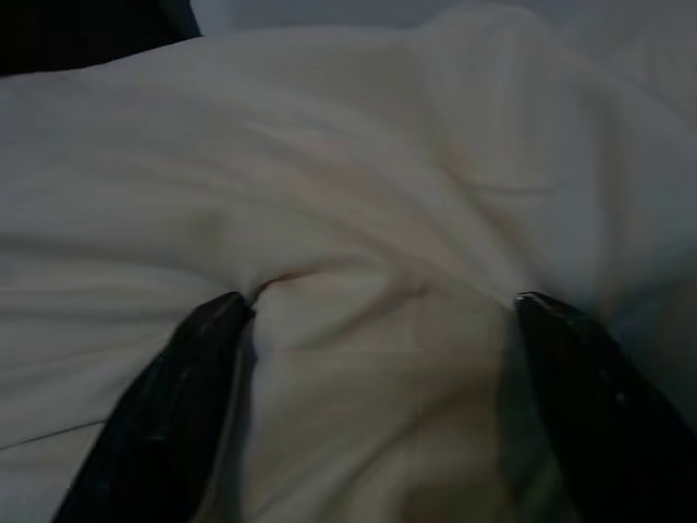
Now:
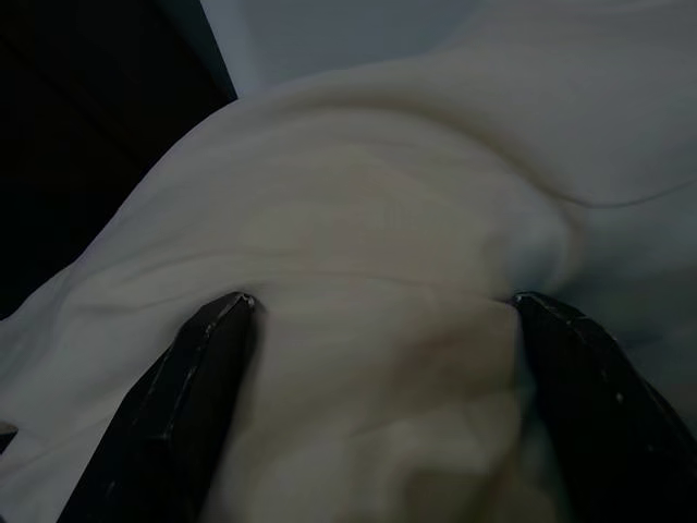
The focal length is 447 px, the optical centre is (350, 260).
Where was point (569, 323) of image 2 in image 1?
on the gripper
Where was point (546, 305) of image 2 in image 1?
on the gripper
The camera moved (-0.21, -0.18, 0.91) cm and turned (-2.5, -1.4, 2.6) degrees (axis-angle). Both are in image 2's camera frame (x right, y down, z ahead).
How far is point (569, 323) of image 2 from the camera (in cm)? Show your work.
In image 1: it moves with the camera, so can't triangulate
Estimated depth: about 8.7 cm
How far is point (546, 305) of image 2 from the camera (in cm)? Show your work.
In image 1: it moves with the camera, so can't triangulate
Estimated depth: about 9.4 cm
